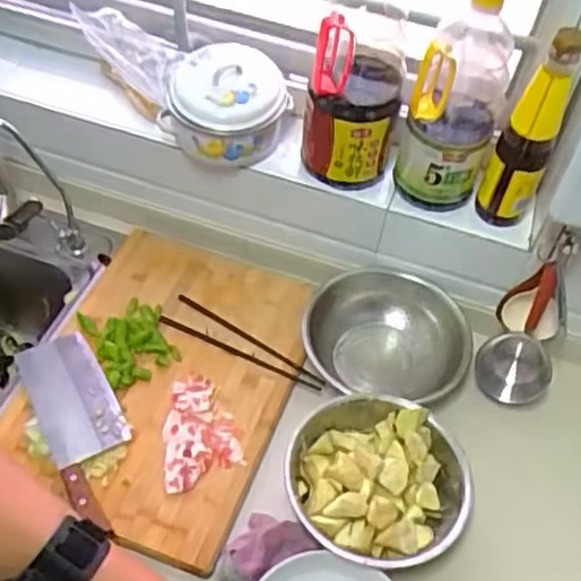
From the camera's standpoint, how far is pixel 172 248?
1.09m

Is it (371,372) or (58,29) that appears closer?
(371,372)

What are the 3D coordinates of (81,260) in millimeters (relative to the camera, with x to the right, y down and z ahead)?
(-327, -47, 1116)

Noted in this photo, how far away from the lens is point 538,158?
86.1 centimetres

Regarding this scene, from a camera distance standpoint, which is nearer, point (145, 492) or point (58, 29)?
point (145, 492)

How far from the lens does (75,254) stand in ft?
3.65

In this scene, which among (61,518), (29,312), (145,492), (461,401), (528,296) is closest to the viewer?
(61,518)

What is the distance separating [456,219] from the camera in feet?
3.17

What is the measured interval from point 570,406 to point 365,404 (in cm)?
34.9

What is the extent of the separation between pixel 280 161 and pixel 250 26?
21.7 centimetres

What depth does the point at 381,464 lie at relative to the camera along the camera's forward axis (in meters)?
0.82

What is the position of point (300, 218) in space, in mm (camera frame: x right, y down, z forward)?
(14, -103, 1032)

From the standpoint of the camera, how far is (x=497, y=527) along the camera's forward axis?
42.31 inches

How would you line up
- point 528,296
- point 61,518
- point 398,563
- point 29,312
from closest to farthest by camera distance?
point 61,518, point 398,563, point 528,296, point 29,312

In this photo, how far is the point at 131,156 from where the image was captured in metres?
1.08

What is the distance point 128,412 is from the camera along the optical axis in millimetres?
904

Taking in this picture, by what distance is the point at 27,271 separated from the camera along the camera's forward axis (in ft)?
3.91

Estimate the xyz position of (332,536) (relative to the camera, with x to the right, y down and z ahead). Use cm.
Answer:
(4.7, 27.1, 77.3)

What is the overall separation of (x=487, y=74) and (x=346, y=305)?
35.3 cm

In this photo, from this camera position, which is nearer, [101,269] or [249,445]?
[249,445]

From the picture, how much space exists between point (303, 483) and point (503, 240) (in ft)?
1.34

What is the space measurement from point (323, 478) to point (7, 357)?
26.23 inches

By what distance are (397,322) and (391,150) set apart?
24.4 centimetres
